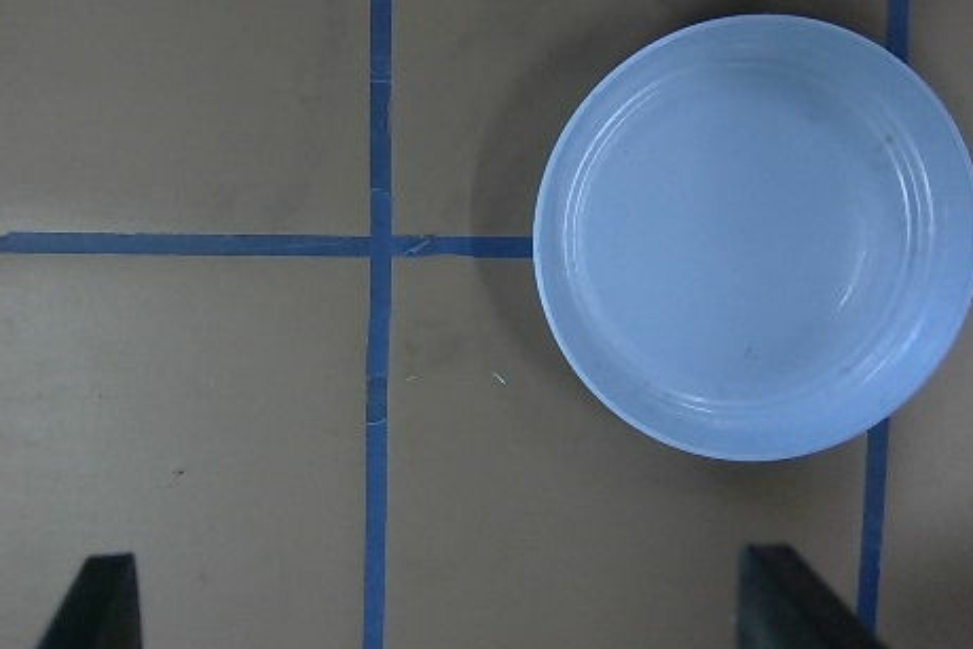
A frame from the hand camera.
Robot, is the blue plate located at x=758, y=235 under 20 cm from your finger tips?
no
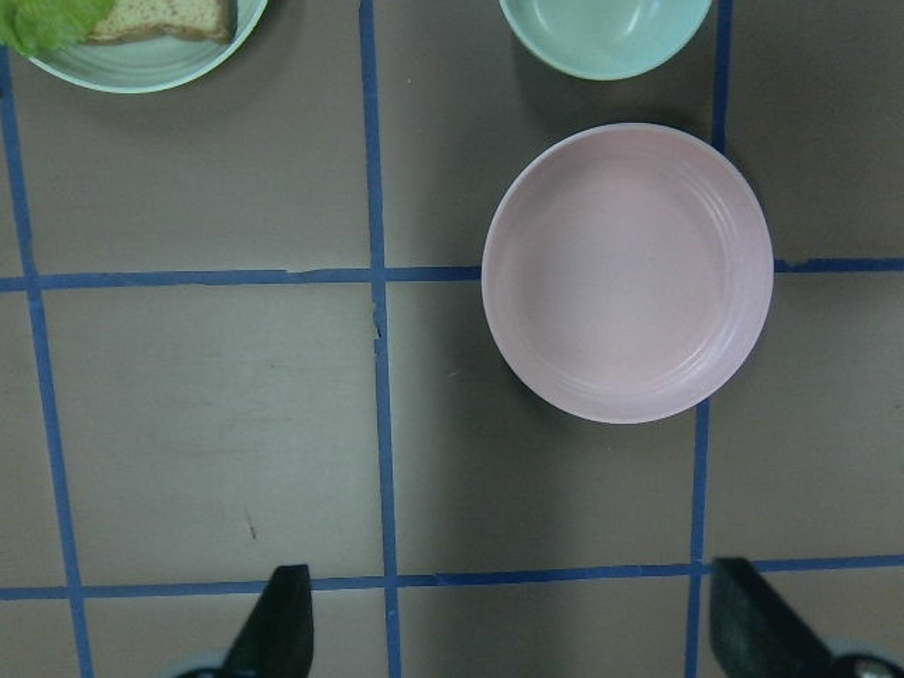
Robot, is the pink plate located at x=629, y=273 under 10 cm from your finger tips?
no
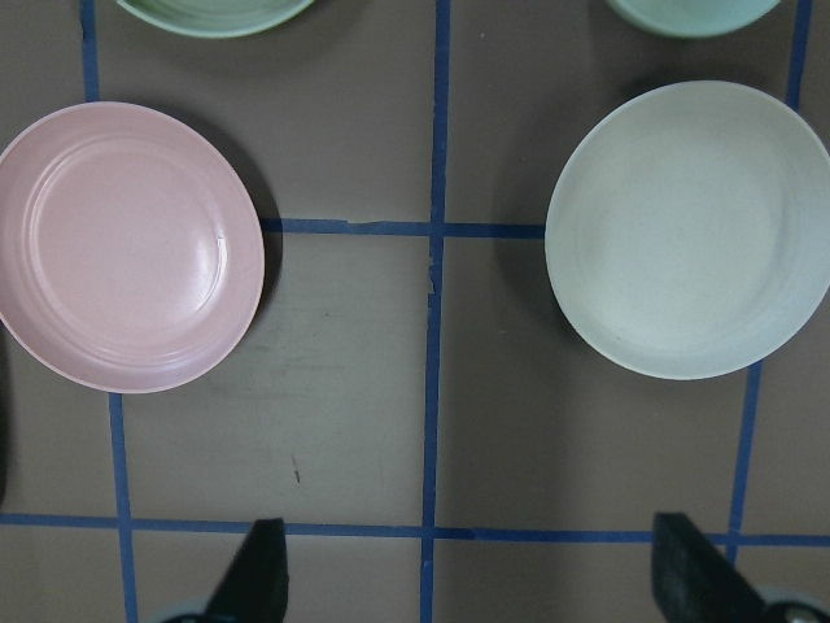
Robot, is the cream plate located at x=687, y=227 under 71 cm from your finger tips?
yes
